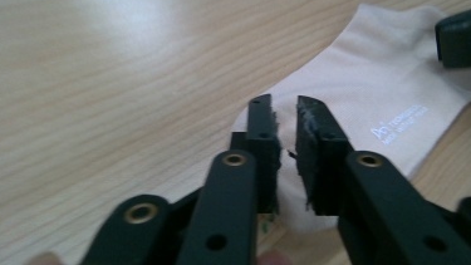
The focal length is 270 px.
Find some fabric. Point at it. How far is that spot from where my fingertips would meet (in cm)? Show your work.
Where the fingertips would meet: at (280, 132), depth ≈ 11.4 cm
Fabric: at (395, 98), depth ≈ 15.6 cm
Forward = object depth − fingertip depth = 15.6 − 11.4 = 4.2 cm
Right of the fingertips ≈ 6.9 cm
Down from the fingertips ≈ -1.7 cm
Total distance = √(forward² + right² + down²) = √(4.2² + 6.9² + (-1.7)²) = 8.3 cm
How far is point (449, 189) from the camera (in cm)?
13.1
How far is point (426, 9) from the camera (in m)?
0.18
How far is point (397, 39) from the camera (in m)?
0.18
